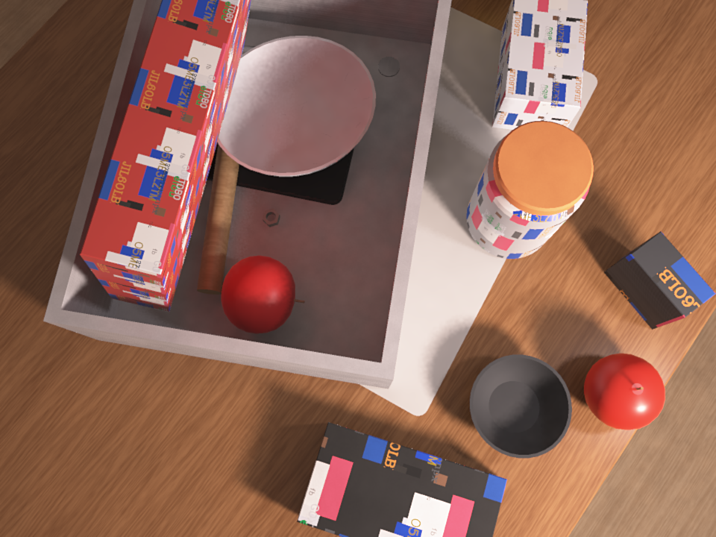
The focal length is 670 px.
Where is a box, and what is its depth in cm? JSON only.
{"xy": [396, 491], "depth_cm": 60.6}
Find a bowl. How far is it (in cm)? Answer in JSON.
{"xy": [520, 406], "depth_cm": 65.8}
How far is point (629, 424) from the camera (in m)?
0.609
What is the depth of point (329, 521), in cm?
60.0
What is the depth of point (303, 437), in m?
0.657
